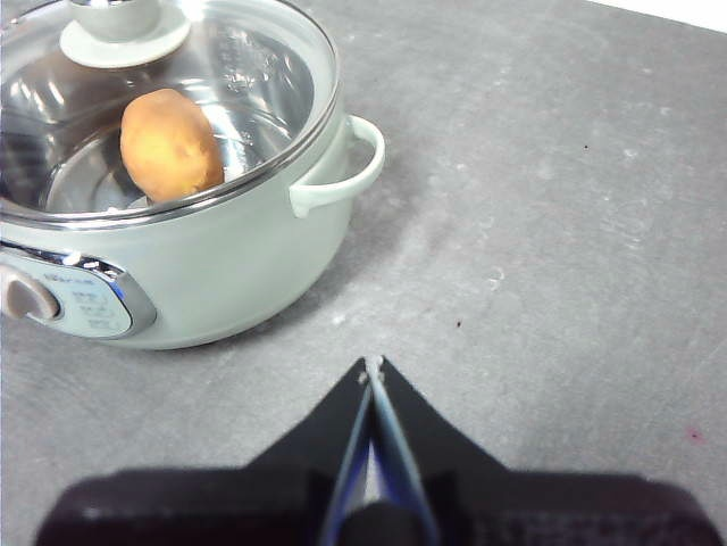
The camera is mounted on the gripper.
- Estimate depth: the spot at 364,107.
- Close to 51.8cm.
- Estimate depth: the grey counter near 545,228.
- Close to 42.0cm.
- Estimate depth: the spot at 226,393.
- Close to 33.4cm.
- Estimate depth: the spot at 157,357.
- Close to 34.9cm.
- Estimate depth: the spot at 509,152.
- Close to 47.6cm.
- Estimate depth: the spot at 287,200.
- Close to 28.3cm.
